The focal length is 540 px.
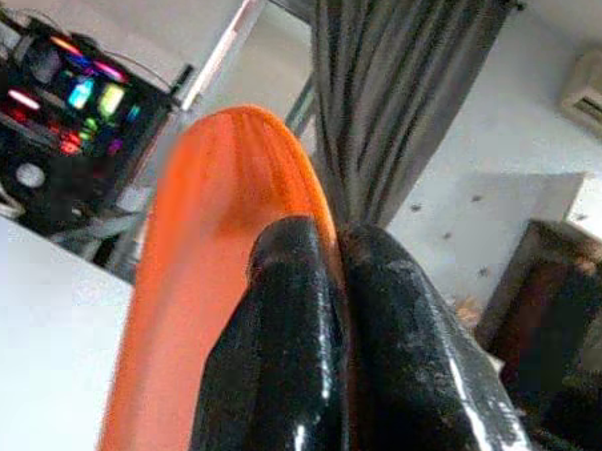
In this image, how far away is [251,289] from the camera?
0.073 meters

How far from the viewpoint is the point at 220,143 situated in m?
0.182

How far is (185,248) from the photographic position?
0.194m

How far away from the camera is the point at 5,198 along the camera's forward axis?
99.1 centimetres

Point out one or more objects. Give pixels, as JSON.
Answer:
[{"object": "plate", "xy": [197, 318]}]

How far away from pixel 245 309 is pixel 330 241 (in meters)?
0.025

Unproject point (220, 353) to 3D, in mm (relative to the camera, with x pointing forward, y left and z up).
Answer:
(67, 10, -16)

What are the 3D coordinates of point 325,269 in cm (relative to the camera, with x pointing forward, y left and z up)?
(7.6, -0.3, -0.6)

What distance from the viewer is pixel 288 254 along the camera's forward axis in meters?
0.076

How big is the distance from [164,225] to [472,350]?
164 millimetres

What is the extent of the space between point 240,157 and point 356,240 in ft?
0.287

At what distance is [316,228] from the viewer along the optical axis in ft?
0.286

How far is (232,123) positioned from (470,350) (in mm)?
124

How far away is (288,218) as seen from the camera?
0.291 ft

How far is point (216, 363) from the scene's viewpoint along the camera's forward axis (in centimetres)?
6.7
